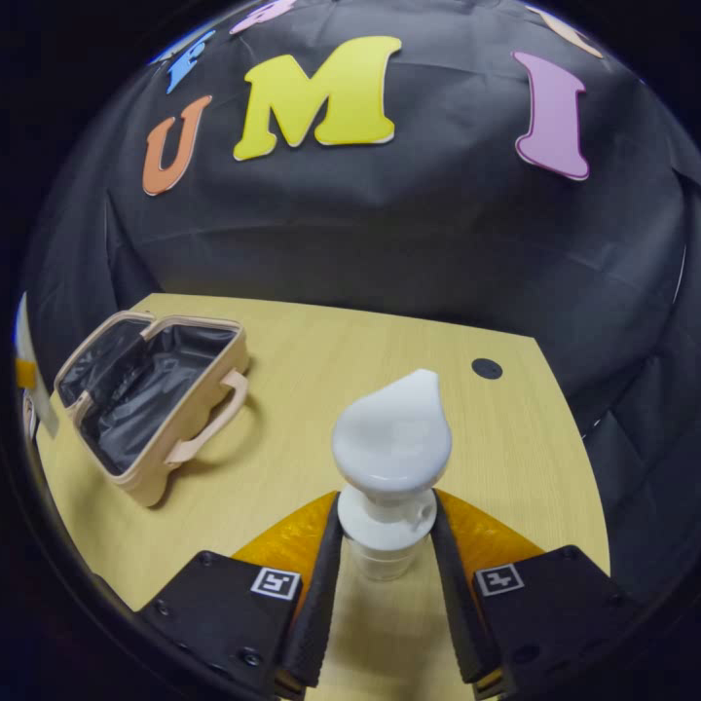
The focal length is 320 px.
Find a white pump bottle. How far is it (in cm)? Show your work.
Position in the image: (391, 448)
Opposite edges: (346, 479), (443, 471)
Size in the image = √((443 − 346)² + (479 − 471)²) = 97 px
Physical size ≈ 2.6 cm
Distance from the camera = focal length × physical size / size in the image = 320 × 2.6 / 97 = 8.6 cm
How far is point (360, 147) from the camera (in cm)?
42.7
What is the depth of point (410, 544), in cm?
10.7
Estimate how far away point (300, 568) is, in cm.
8.1
